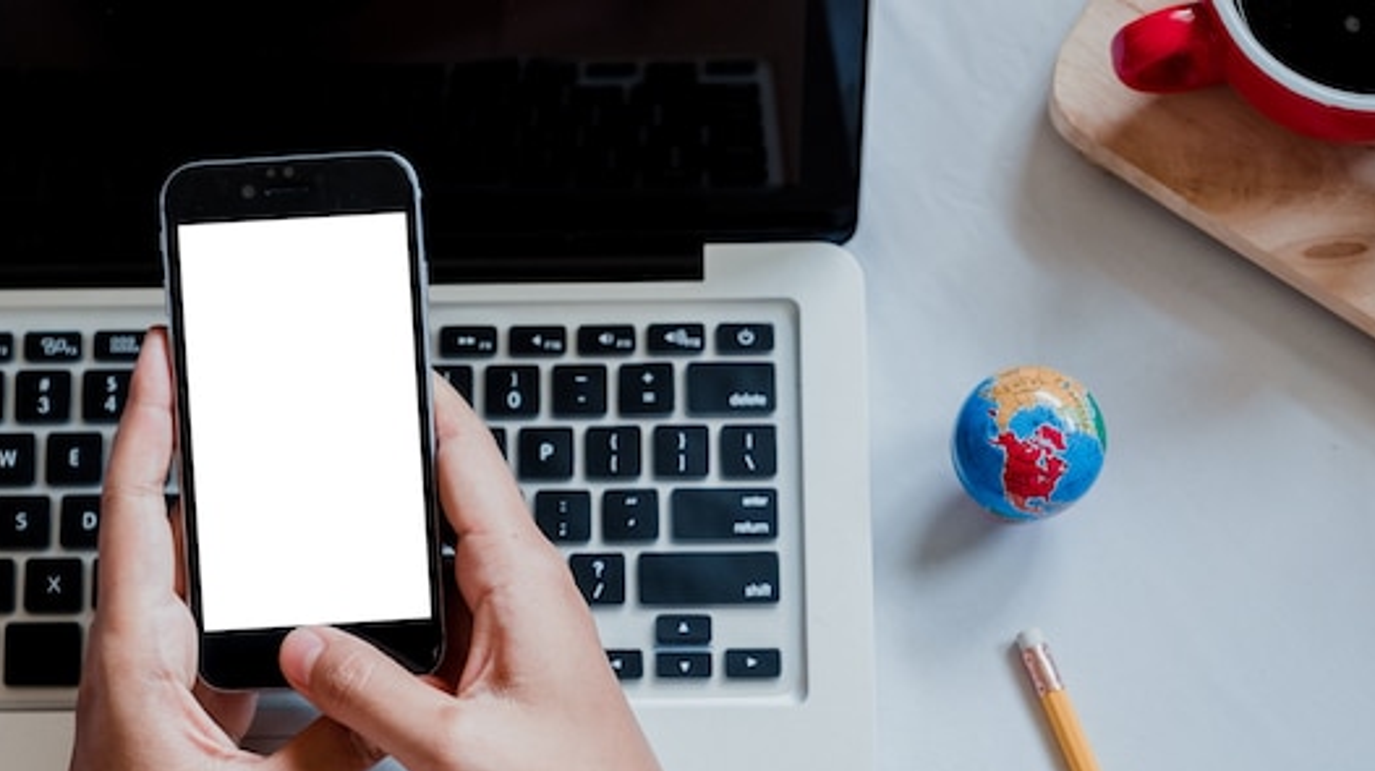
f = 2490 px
the black smartphone located at (304, 409) overall length - 0.142 m
real length of the shift key located at (709, 578) - 0.040 m
required jaw opening for the black smartphone located at (304, 409) - 0.068 m
gripper opening for the miniature globe located at (1028, 442) - 0.044 m
the black smartphone located at (304, 409) ↔ the miniature globe located at (1028, 442) distance - 0.202 m
the black smartphone located at (304, 409) z distance from camera - 0.677 m
